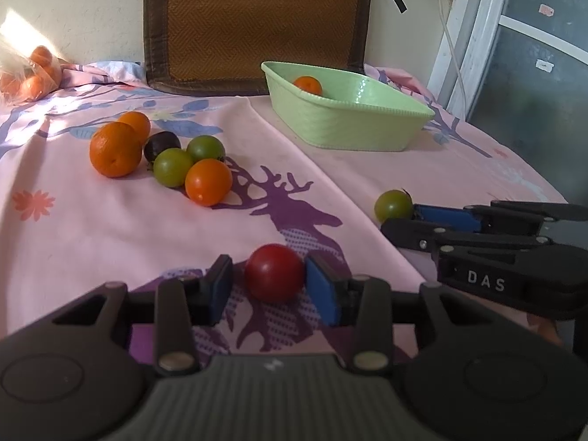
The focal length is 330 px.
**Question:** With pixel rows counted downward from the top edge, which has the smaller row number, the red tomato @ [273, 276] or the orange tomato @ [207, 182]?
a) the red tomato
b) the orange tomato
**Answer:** b)

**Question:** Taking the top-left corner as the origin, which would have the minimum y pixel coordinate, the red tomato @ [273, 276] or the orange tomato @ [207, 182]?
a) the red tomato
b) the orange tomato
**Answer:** b)

